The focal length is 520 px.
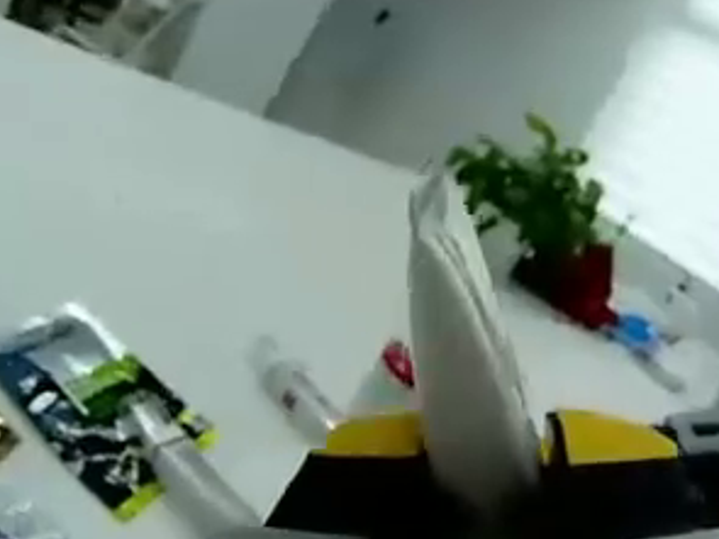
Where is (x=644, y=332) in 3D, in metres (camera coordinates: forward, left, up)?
(1.096, -0.661, -0.173)

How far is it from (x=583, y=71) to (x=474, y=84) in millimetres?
699

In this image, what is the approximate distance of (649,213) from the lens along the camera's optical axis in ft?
7.413

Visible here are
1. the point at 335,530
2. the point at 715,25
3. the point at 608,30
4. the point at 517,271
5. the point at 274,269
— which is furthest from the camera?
the point at 608,30

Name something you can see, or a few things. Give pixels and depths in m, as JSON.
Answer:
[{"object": "thin white blade", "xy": [471, 371], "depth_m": 0.087}]

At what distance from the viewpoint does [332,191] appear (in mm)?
1063

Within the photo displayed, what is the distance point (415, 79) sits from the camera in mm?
3236

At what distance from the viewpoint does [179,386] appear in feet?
1.287

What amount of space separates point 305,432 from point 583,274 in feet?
2.969

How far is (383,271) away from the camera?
0.832 metres

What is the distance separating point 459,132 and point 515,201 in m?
2.116

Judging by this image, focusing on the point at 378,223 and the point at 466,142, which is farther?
the point at 466,142

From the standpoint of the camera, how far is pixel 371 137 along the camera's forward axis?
3450 millimetres

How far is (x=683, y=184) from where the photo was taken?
7.030ft

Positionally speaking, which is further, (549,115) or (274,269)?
(549,115)

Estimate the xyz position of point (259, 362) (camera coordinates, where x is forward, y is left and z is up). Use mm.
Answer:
(473, 95, -87)

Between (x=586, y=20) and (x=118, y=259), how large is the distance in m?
2.868

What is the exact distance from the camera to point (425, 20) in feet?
10.560
